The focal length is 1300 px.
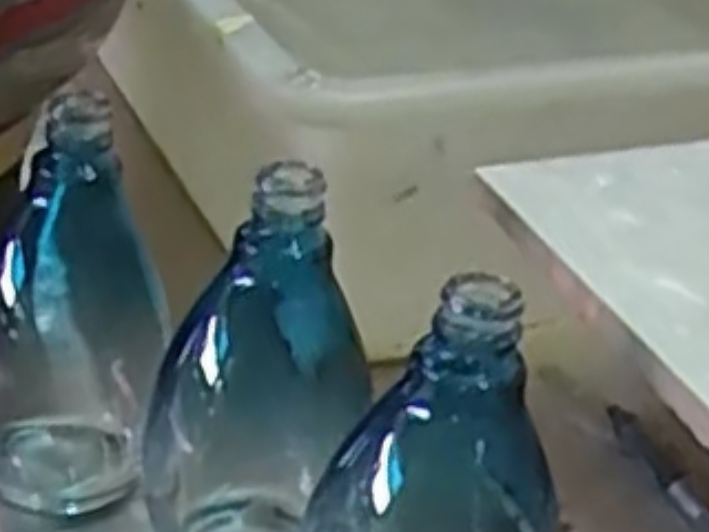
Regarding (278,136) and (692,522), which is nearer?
(692,522)

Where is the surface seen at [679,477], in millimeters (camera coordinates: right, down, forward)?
(100, 66, 411)

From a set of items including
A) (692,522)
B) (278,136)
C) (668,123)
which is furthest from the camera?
(668,123)

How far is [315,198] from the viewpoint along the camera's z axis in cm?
39.6

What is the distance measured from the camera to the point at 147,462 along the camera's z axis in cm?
45.6

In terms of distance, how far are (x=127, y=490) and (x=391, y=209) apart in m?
0.158

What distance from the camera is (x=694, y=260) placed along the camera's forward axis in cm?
39.9

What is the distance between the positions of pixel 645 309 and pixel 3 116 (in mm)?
290

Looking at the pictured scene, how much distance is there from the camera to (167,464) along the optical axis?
45.8cm

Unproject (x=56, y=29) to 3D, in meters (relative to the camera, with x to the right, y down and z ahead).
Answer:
(-0.115, -0.091, 0.500)

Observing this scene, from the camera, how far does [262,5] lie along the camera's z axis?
925 mm

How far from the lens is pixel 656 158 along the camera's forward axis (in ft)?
1.510

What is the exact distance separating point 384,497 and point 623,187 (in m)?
0.139

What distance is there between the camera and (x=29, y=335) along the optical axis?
47.3 cm

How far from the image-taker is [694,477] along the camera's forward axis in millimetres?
408

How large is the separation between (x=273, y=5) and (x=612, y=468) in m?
0.553

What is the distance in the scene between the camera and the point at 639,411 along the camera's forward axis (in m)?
0.437

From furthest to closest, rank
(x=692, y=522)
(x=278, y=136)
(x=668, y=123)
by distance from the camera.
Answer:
1. (x=668, y=123)
2. (x=278, y=136)
3. (x=692, y=522)

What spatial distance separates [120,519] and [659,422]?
0.632 ft

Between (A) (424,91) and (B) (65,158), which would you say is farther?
(A) (424,91)

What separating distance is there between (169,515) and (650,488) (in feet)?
0.561

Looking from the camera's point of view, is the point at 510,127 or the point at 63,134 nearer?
the point at 63,134

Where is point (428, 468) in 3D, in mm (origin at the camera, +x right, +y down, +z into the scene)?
(20, 55, 356)
